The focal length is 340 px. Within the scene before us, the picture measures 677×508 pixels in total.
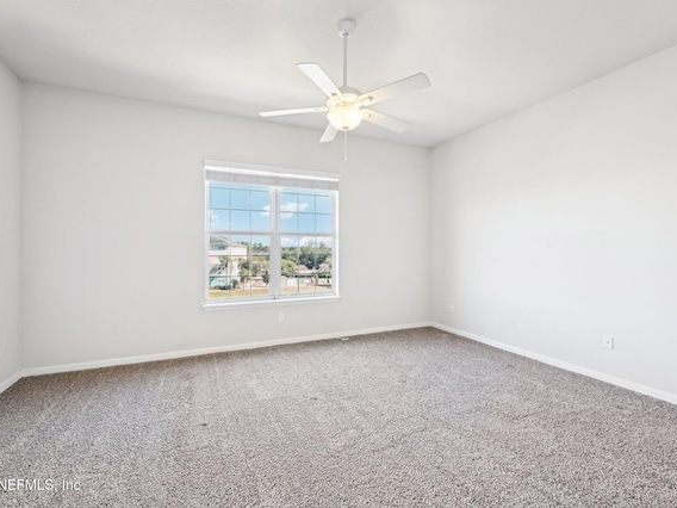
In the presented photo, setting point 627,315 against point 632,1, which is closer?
point 632,1

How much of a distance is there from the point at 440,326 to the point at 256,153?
3.57 metres

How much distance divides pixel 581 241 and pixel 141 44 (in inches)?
166

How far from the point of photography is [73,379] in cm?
303

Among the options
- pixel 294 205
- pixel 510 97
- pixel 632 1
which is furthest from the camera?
pixel 294 205

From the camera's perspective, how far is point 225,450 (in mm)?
2016

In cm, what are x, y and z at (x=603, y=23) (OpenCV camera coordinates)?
(184, -161, 239)

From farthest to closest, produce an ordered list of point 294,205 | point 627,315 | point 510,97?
point 294,205
point 510,97
point 627,315

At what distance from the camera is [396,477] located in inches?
70.6

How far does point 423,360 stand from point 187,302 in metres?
2.68

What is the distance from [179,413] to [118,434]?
1.30 ft

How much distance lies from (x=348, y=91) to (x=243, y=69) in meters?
1.25

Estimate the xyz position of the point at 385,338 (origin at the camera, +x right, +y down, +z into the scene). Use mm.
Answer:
(630, 1133, 4561)

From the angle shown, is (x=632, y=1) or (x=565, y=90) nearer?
(x=632, y=1)

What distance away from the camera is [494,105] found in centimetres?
375

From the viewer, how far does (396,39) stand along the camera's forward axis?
2.53 meters

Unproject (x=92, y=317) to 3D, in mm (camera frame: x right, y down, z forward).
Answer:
(-2466, 638, 3310)

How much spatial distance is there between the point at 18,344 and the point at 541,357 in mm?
5206

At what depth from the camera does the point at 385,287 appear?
4933mm

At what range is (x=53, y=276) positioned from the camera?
10.4 feet

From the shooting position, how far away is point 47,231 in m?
3.15

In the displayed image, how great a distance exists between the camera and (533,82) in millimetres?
3244

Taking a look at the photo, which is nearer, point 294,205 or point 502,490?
point 502,490
